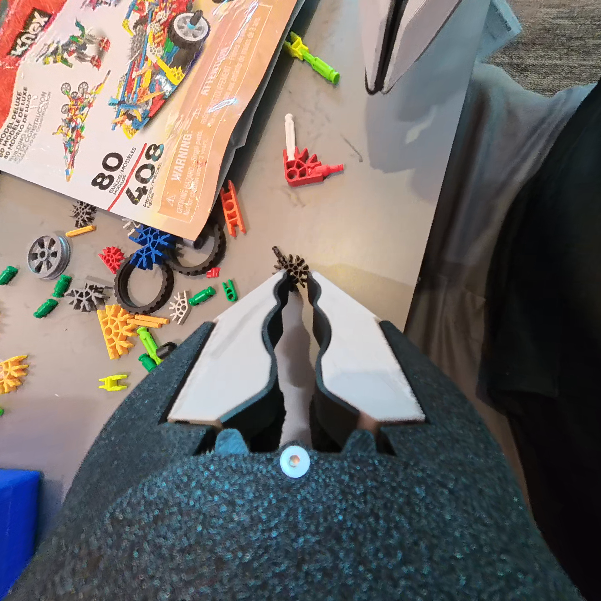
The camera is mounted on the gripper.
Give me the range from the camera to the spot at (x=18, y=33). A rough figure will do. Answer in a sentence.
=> The camera depth at the spot at (x=18, y=33) is 24 cm.
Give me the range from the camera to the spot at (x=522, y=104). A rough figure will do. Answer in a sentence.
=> The camera depth at the spot at (x=522, y=104) is 24 cm.
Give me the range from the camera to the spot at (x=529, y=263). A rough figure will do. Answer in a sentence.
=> The camera depth at the spot at (x=529, y=263) is 17 cm.
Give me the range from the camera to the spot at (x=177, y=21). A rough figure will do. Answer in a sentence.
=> The camera depth at the spot at (x=177, y=21) is 20 cm.
